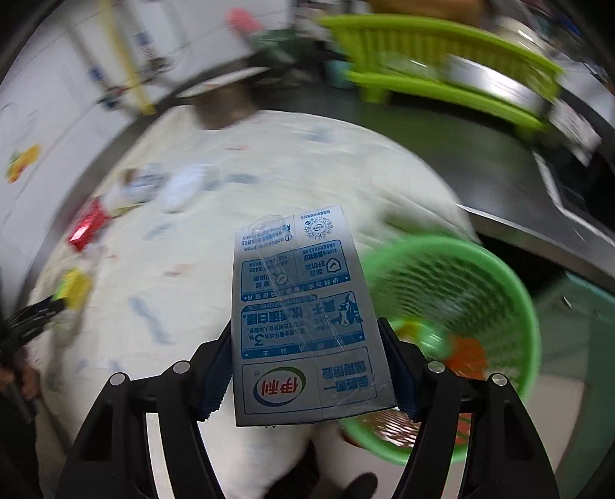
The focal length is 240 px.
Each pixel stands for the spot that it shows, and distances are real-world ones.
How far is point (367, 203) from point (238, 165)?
0.193 m

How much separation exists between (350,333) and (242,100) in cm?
44.9

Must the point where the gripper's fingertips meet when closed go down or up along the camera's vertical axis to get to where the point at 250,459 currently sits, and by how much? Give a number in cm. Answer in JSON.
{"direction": "down", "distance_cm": 12.7}

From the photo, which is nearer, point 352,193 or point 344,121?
point 352,193

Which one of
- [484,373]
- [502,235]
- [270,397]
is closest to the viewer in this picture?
[270,397]

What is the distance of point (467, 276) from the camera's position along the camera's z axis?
0.275 metres

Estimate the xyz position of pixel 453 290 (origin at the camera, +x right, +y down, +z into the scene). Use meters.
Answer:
(0.226, 0.045, 0.312)

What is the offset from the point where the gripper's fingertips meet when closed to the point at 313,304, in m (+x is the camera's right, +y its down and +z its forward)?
(0.002, -0.019, -0.034)

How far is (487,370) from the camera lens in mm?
247

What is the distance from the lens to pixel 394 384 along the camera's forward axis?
79 mm

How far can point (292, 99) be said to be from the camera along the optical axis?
16.83 inches

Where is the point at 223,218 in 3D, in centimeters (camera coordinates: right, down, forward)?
(-9.7, -4.9, 25.9)

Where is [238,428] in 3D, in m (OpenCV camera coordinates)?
(-0.055, 0.134, 0.148)

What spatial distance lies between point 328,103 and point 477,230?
35.2 cm

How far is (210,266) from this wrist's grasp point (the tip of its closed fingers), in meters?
0.144

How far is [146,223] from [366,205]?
31.9 centimetres

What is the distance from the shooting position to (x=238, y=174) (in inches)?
11.67

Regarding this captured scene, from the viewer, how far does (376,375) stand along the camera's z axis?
0.080 meters

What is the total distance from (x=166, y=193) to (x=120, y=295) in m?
0.183

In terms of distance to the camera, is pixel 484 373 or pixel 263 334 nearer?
pixel 263 334

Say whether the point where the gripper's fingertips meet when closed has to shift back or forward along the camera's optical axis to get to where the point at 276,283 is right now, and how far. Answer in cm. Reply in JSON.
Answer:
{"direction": "back", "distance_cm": 2.9}

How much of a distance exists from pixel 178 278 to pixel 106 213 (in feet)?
0.909

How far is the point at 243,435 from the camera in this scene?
0.480ft

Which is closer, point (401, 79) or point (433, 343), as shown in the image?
point (401, 79)

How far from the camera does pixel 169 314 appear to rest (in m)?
0.212

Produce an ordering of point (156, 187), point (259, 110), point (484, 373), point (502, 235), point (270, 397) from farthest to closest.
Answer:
point (259, 110)
point (156, 187)
point (484, 373)
point (502, 235)
point (270, 397)

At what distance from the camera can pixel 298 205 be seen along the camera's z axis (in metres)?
0.240
